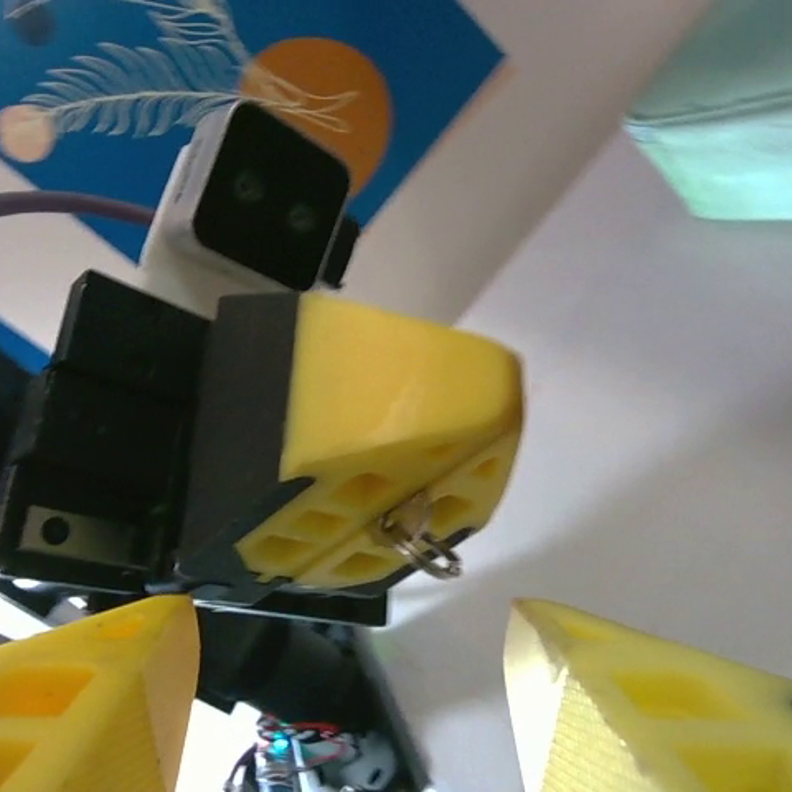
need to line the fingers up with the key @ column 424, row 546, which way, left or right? For alignment with the key @ column 424, row 546, the direction of travel is right.
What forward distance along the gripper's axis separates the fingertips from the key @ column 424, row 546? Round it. The forward distance from the fingertips along the approach axis to the key @ column 424, row 546 is 3 cm.
